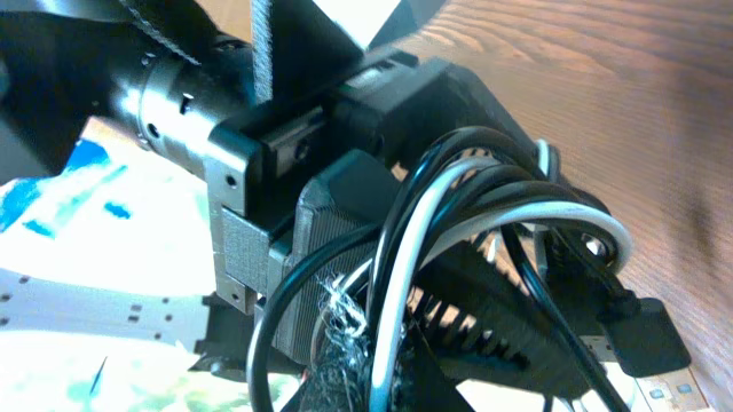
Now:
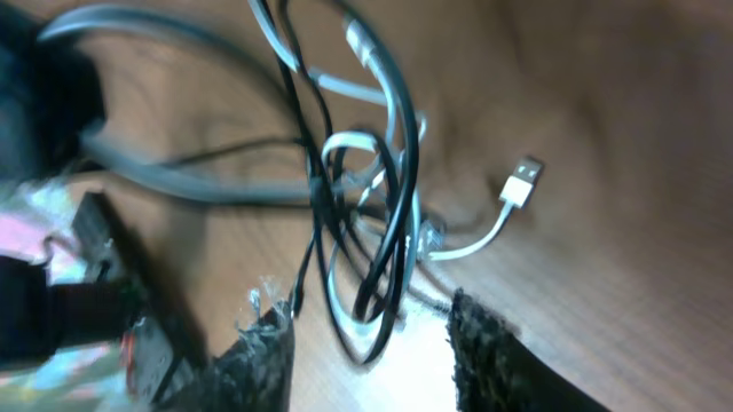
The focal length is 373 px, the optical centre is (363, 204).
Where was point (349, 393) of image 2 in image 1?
out of view
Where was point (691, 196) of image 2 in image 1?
out of view
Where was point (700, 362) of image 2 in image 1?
out of view
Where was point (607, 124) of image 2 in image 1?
out of view
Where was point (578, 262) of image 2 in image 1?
out of view
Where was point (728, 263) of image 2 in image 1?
out of view
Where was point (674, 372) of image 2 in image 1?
out of view
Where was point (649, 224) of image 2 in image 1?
out of view
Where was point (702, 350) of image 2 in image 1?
out of view
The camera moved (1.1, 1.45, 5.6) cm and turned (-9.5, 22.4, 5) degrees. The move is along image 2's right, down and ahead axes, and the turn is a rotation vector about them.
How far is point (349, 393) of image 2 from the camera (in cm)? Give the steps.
Match in image 1: out of view, so can't triangulate
Estimated depth: about 25.6 cm
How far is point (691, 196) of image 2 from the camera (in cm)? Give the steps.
Match in image 1: out of view, so can't triangulate
Estimated depth: about 17.2 cm
